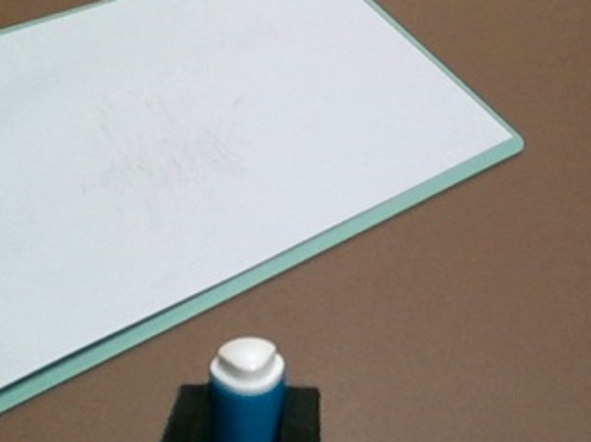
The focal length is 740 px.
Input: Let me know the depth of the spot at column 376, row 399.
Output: about 30.6cm
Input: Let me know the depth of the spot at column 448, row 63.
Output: about 43.9cm
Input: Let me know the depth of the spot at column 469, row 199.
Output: about 37.4cm
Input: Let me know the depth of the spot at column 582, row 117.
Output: about 42.0cm
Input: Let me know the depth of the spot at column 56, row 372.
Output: about 30.1cm
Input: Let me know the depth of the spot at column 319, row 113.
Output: about 40.1cm
